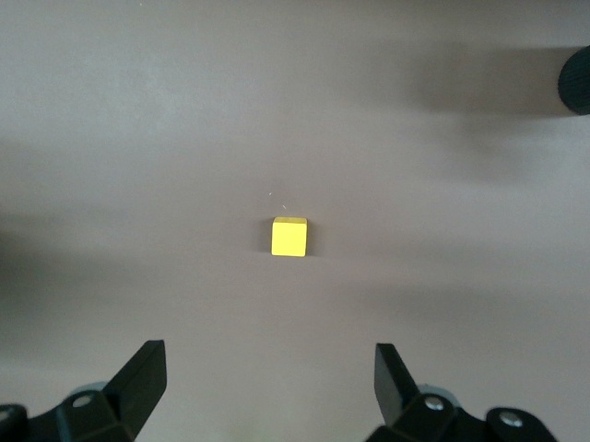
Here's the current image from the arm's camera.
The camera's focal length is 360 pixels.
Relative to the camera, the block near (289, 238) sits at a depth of 51.6 cm.
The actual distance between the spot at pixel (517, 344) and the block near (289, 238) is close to 43.2 cm.
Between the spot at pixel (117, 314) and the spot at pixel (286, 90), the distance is 46.4 cm.
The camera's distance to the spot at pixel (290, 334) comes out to 60.4 cm.
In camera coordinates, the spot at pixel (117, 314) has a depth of 60.6 cm.
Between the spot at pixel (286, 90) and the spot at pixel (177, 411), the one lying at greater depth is the spot at pixel (177, 411).
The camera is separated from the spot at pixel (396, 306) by 58.8 cm.
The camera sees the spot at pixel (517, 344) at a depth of 59.5 cm.
